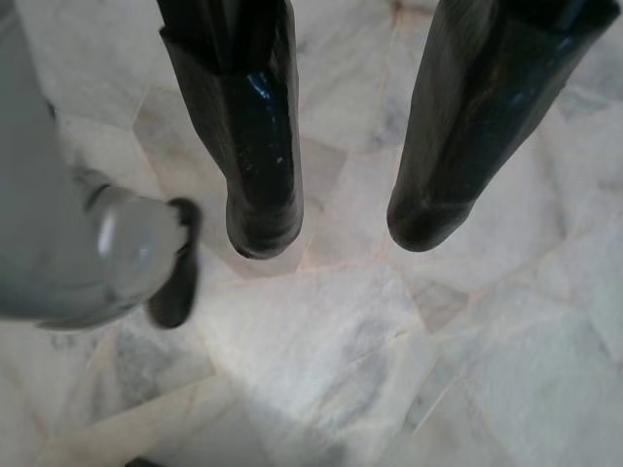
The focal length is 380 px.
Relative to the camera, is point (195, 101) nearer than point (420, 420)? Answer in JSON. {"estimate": true}
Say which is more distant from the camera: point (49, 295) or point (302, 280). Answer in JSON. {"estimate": "point (302, 280)"}
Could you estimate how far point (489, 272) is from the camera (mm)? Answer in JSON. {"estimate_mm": 655}
